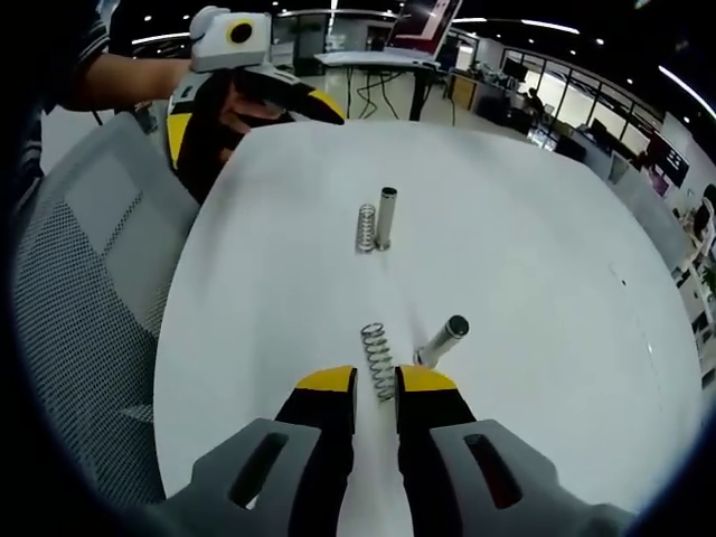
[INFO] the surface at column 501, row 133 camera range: 323.0 cm
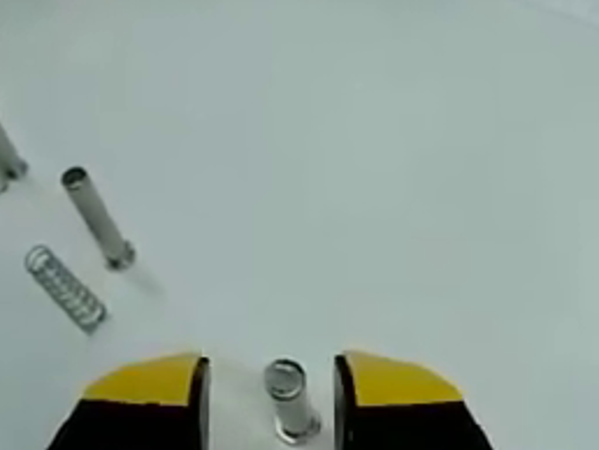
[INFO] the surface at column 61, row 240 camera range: 23.6 cm
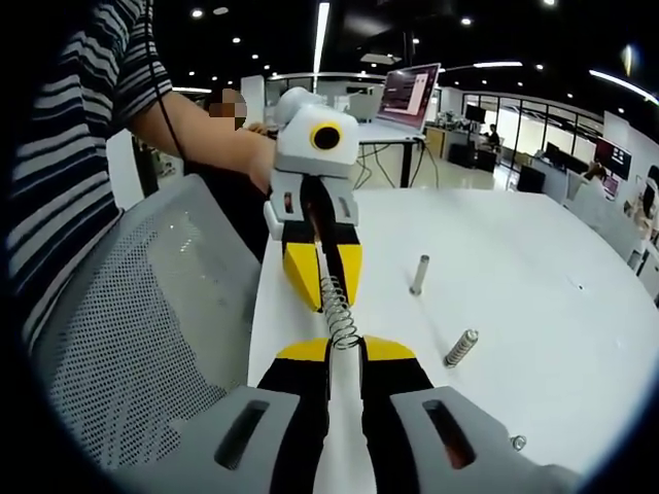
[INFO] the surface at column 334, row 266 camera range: 16.2 cm
